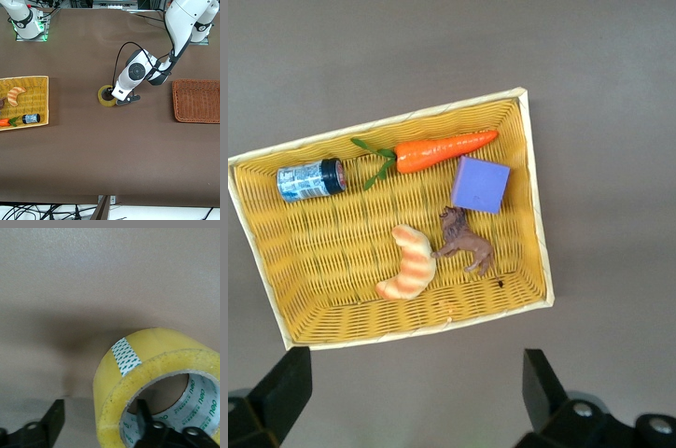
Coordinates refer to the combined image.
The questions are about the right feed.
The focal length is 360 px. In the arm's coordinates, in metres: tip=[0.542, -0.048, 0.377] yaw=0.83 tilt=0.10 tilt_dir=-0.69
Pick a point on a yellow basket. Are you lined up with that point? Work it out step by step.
Yellow basket: at (247, 201)
Where the gripper would land: (433, 212)
Gap right in the picture ≈ -0.244 m
Gap up in the picture ≈ 0.027 m
Picture right, in the arm's axes = (cos(yaw), sin(yaw)) = (cos(0.83), sin(0.83)) = (0.675, 0.738)
Picture up, in the arm's axes = (-sin(yaw), cos(yaw)) = (-0.738, 0.675)
Move = gap right × picture right + gap up × picture up = -0.244 × (0.675, 0.738) + 0.027 × (-0.738, 0.675) = (-0.185, -0.162) m
Goal = tip + move = (0.542, -0.048) + (-0.185, -0.162) = (0.357, -0.210) m
Length of the move = √((-0.185)² + (-0.162)²) = 0.246 m
Lined up (within 0.02 m)? 0.246 ≥ 0.02, so no
